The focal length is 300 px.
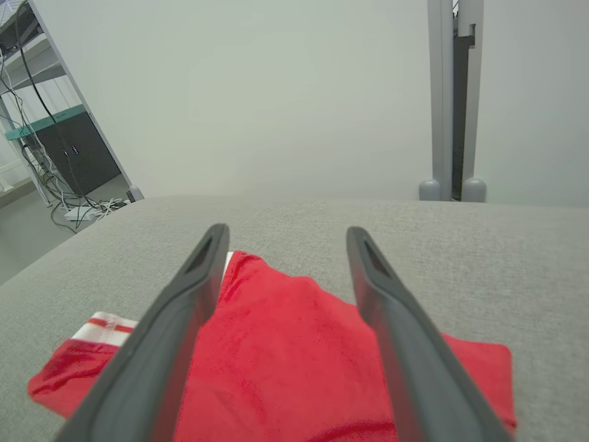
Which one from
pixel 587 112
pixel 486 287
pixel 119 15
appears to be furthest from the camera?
pixel 119 15

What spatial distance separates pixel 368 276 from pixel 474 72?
1.764 ft

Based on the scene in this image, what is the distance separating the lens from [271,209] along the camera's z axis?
16.63 inches

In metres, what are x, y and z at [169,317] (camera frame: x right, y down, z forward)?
(-0.029, 0.022, 0.070)

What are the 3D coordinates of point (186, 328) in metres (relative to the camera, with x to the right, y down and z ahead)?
(-0.026, 0.025, 0.071)

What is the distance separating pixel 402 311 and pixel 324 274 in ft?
0.640

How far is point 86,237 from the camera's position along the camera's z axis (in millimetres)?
469

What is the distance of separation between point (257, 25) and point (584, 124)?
57.6 cm

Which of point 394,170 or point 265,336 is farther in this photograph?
point 394,170

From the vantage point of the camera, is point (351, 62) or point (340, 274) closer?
point (340, 274)

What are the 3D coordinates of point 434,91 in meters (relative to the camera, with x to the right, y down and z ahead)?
(0.237, -0.220, 0.509)

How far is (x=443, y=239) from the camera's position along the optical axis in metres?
0.285

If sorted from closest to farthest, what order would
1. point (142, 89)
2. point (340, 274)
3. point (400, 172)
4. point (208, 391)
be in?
point (208, 391) → point (340, 274) → point (400, 172) → point (142, 89)

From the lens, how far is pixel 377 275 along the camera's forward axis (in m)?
0.084

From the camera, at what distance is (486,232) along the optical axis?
283mm

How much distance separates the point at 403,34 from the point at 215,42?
0.380 meters

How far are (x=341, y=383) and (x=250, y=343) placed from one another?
0.070 meters

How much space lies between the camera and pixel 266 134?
2.303ft

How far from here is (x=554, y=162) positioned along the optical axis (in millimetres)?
493

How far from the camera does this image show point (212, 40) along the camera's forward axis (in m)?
0.624

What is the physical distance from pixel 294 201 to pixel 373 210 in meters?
0.119

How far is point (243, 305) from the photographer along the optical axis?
0.794 ft

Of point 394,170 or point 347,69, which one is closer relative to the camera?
point 347,69
